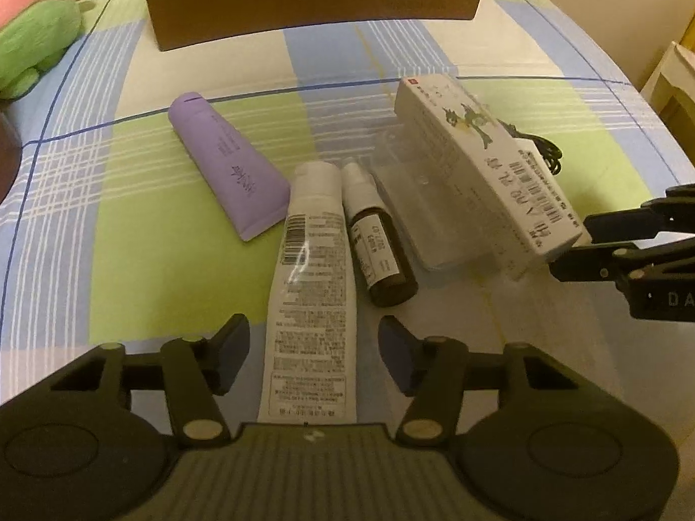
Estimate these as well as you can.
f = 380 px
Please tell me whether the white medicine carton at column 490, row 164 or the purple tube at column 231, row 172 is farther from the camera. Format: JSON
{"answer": "purple tube"}
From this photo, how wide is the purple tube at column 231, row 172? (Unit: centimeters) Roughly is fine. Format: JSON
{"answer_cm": 4}
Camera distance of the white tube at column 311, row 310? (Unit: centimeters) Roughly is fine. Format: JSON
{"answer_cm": 18}
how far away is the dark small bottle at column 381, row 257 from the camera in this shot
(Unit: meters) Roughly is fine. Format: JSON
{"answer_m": 0.18}
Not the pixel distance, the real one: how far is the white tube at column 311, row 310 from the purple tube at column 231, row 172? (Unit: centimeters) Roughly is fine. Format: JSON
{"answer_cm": 9}
